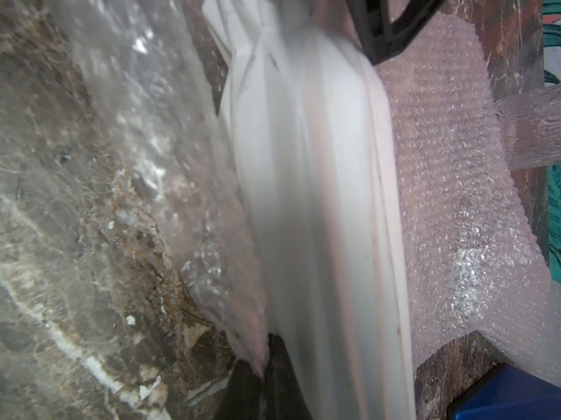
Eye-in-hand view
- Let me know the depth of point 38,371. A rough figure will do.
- 4 in
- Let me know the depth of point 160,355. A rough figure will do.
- 5 in
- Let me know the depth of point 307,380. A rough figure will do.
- 4 in
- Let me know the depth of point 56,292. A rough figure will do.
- 4 in
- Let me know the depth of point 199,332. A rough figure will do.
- 5 in
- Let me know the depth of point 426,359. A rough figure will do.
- 10 in
